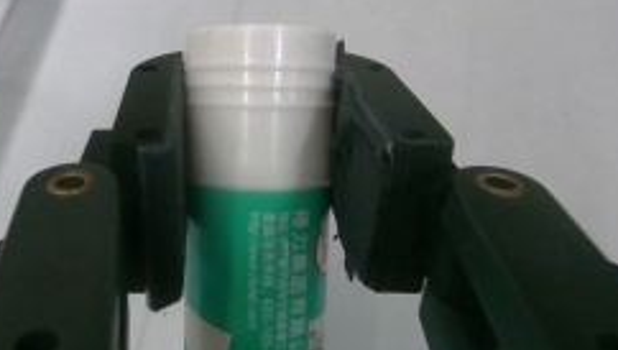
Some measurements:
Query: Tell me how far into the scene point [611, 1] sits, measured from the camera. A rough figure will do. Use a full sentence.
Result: Relative to the camera, point [611, 1] sits at a depth of 23 centimetres.
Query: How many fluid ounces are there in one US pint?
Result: There are 16 US fluid ounces in one US pint.
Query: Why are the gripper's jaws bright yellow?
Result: The gripper's jaws are not bright yellow; they are black.
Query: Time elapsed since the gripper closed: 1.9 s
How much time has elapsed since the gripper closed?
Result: 1.9 s
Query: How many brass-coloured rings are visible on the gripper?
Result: Two brass-coloured rings are visible on the gripper.
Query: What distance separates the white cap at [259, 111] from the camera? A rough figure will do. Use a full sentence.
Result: The white cap at [259, 111] is at a depth of 9 centimetres.
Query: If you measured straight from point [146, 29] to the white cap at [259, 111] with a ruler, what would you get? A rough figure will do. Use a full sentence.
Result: The vector from point [146, 29] to the white cap at [259, 111] has a length of 15 centimetres.
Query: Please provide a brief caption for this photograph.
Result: Cylindrical tube between gripper jaws
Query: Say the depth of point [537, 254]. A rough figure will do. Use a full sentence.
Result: The range from the camera to point [537, 254] is 7 centimetres.
